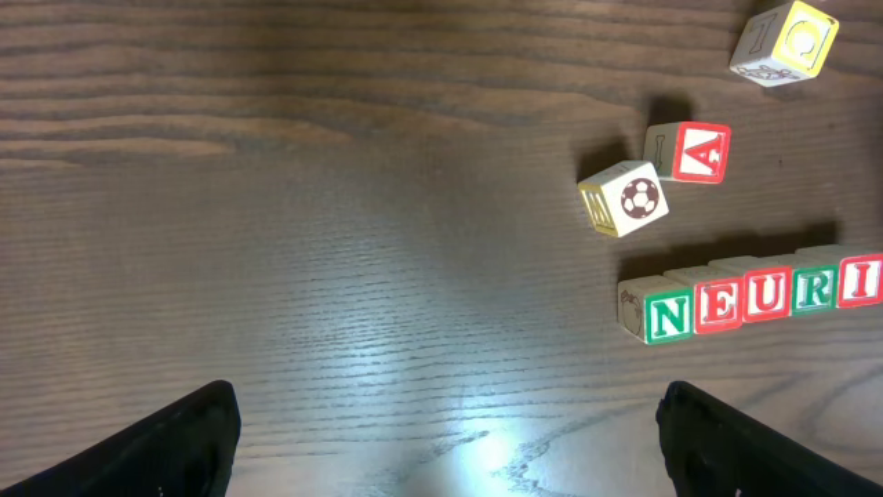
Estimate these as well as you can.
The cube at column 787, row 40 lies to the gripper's right.
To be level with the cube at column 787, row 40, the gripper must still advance 7.1 in.
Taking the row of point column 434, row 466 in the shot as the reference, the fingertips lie above it.
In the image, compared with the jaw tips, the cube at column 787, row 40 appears higher.
